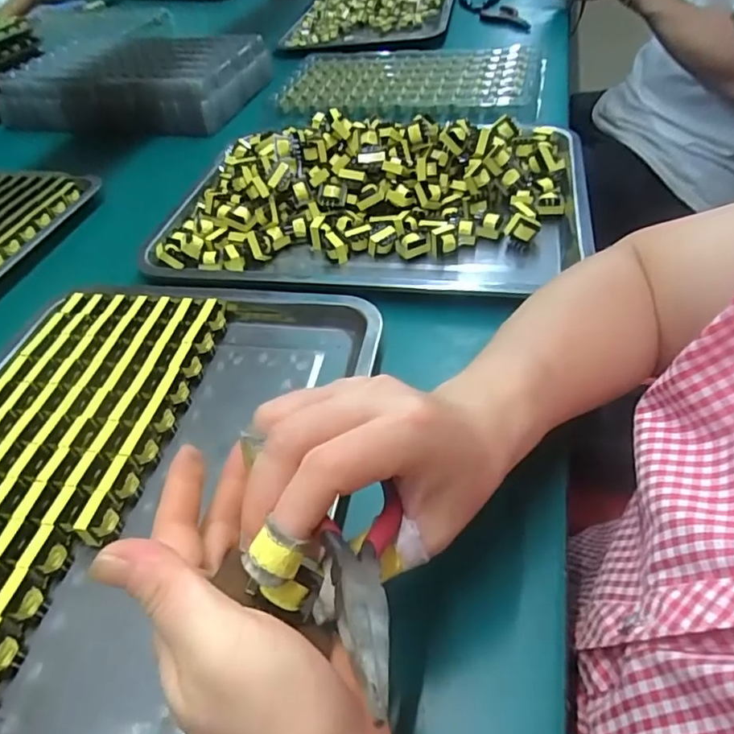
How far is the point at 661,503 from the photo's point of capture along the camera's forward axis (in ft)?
0.823

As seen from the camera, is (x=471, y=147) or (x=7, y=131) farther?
(x=7, y=131)

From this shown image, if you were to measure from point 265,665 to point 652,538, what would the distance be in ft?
0.584

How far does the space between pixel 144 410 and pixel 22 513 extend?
0.088m

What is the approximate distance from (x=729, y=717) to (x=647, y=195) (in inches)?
39.77

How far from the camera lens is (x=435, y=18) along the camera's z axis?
96.1cm

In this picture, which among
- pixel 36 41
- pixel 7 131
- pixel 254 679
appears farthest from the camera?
pixel 36 41

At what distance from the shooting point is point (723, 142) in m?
0.875

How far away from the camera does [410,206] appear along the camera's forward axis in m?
0.501

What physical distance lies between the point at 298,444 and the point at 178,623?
6.8cm

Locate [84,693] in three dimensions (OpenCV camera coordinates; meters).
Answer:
(-0.137, 0.158, 0.266)

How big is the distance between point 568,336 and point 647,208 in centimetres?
86.0

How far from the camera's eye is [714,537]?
0.224 metres

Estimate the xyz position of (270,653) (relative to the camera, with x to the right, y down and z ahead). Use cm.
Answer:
(-2.8, 8.3, 16.3)

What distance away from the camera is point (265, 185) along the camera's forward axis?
493mm

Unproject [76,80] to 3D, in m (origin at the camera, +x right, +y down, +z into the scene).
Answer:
(-0.400, -0.394, 0.728)

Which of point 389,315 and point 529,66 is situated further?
point 529,66

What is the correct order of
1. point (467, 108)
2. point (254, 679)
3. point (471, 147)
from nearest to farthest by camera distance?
point (254, 679), point (471, 147), point (467, 108)

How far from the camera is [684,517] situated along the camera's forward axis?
238 millimetres

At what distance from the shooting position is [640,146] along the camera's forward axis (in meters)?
0.937

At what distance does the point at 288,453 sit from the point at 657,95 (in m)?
0.988

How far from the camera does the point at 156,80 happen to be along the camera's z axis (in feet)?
2.294

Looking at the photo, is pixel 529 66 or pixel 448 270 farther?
pixel 529 66
